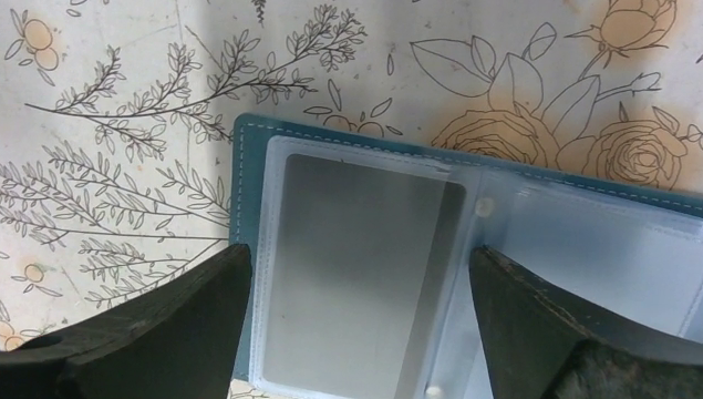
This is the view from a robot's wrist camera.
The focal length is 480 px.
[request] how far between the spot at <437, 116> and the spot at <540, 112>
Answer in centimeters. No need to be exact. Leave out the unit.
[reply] 3
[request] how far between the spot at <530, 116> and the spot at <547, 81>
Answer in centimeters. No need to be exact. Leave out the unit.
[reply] 1
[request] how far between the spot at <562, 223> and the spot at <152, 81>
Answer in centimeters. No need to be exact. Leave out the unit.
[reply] 14
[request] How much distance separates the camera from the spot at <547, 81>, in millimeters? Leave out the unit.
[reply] 133
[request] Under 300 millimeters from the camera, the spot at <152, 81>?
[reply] Yes
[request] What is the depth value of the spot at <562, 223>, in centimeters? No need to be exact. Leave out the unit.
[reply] 14
